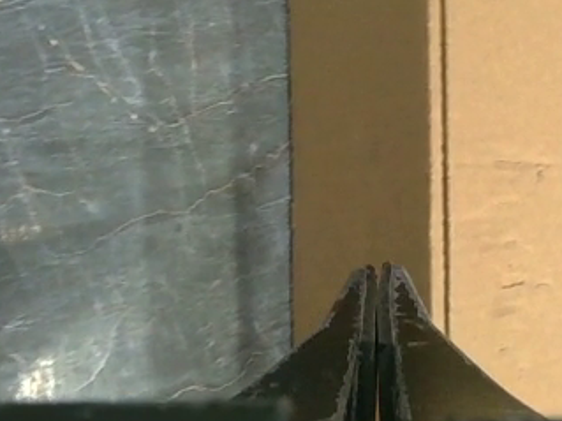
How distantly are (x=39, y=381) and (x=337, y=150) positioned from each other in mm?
98

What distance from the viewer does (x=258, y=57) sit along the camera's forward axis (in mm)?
213

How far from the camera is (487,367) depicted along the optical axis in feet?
0.614

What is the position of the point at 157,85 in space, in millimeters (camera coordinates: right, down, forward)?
(-33, -34, 194)

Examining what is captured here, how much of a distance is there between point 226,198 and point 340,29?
6.0 cm

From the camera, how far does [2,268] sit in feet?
0.566

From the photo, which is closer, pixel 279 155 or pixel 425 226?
pixel 425 226

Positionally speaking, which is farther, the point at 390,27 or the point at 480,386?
the point at 390,27

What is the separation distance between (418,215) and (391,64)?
0.134 ft

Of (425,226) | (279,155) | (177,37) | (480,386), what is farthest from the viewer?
(279,155)

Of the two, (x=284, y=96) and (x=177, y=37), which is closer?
(x=177, y=37)

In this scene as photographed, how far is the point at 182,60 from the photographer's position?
198 mm

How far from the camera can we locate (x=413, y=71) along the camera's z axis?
0.573 ft

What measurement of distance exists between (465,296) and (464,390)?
0.102m

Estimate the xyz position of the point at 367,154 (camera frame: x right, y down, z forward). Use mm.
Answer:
(24, -16, 190)

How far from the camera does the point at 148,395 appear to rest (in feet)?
0.641

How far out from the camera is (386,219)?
0.185 m

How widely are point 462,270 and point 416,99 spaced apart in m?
0.047

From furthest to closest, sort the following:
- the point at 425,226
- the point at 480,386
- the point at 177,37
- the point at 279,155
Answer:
the point at 279,155, the point at 177,37, the point at 425,226, the point at 480,386

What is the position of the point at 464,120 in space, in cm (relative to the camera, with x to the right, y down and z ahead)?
(4.8, -2.4, 17.8)

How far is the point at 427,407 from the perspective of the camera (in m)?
0.077

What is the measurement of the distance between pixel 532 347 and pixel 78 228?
133 mm

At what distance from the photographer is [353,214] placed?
7.75 inches
